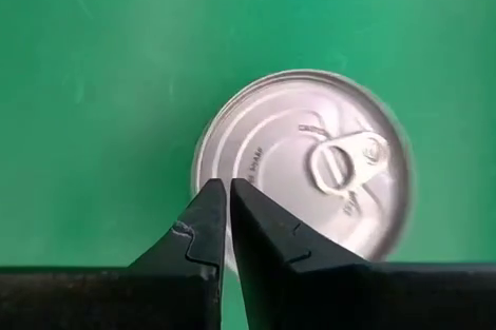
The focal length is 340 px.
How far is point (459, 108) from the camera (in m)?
0.174
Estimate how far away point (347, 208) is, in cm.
12.9
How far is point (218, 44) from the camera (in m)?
0.162
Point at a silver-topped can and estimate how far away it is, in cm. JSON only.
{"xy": [304, 136], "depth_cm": 12.8}
